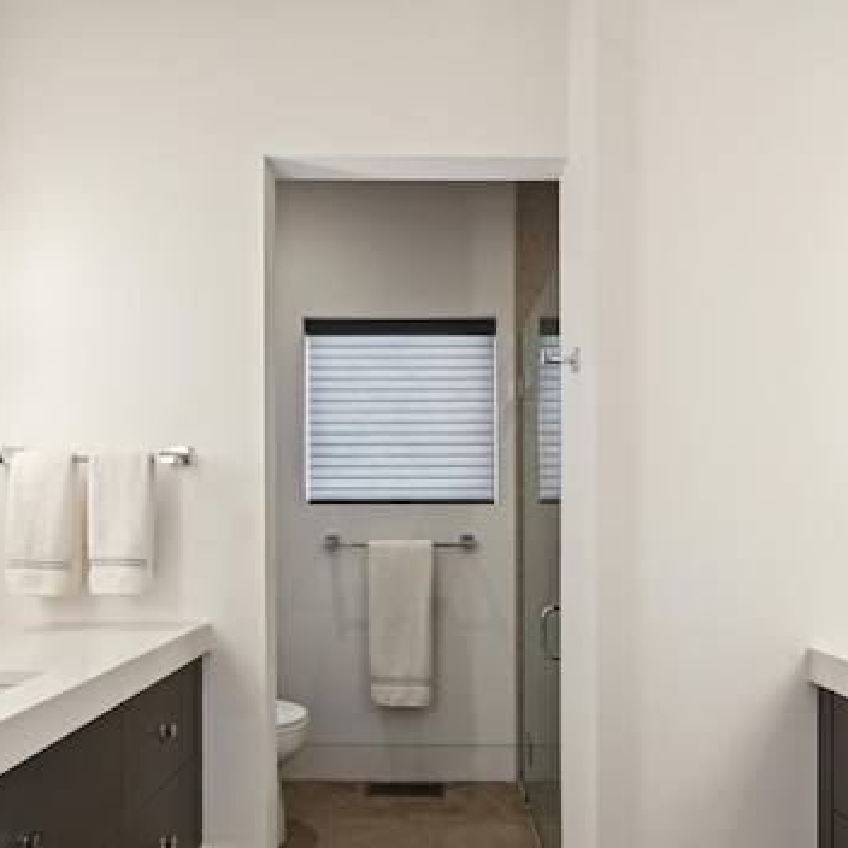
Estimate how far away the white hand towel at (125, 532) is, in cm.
199.4
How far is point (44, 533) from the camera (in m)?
1.983
